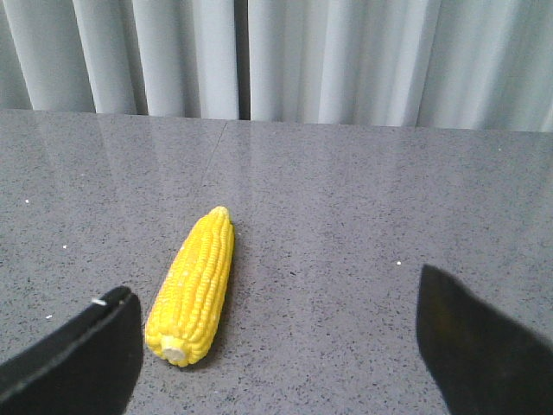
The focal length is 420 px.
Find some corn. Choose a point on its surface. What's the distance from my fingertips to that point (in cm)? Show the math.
Where the fingertips would meet: pixel (284, 314), depth: about 11.7 cm
Corn: pixel (183, 319), depth: about 30.3 cm
Forward = object depth - fingertip depth = 30.3 - 11.7 = 18.6 cm
Right of the fingertips: about -6.7 cm
Down from the fingertips: about 5.4 cm
Distance = sqrt(forward^2 + right^2 + down^2) = sqrt(18.6^2 + (-6.7)^2 + 5.4^2) = 20.5 cm
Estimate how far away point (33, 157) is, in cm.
58.7
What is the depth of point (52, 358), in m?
0.079
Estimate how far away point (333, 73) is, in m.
0.662
